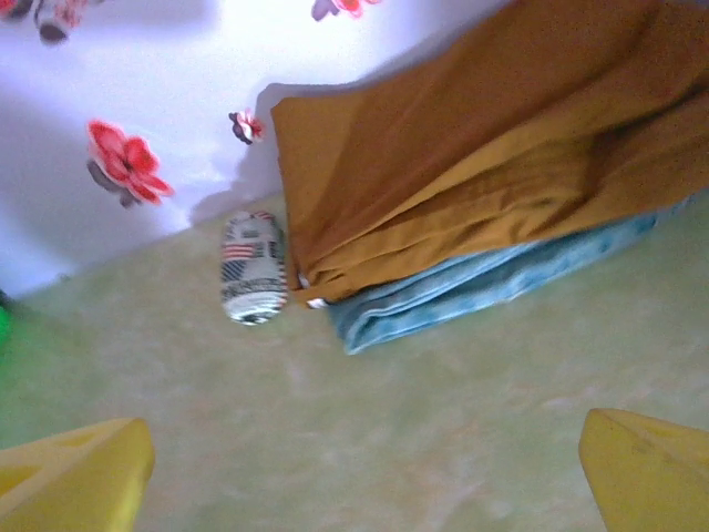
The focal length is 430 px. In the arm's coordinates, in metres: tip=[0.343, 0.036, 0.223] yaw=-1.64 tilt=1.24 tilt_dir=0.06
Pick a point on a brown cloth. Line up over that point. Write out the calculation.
Brown cloth: at (559, 121)
Spot straight below the gripper: below the image
Gap right in the image ≈ 0.116 m
Gap up in the image ≈ 0.248 m
Image right, in the arm's axes = (cos(yaw), sin(yaw)) = (cos(-1.64), sin(-1.64)) = (-0.069, -0.998)
Image up, in the arm's axes = (-sin(yaw), cos(yaw)) = (0.998, -0.069)
Move = gap right × image right + gap up × image up = 0.116 × (-0.069, -0.998) + 0.248 × (0.998, -0.069) = (0.239, -0.133) m
Target = tip + move = (0.343, 0.036) + (0.239, -0.133) = (0.582, -0.097) m
Length of the move = √(0.239² + (-0.133)²) = 0.274 m
Lined up before the move (within 0.02 m)? 0.274 ≥ 0.02, so no
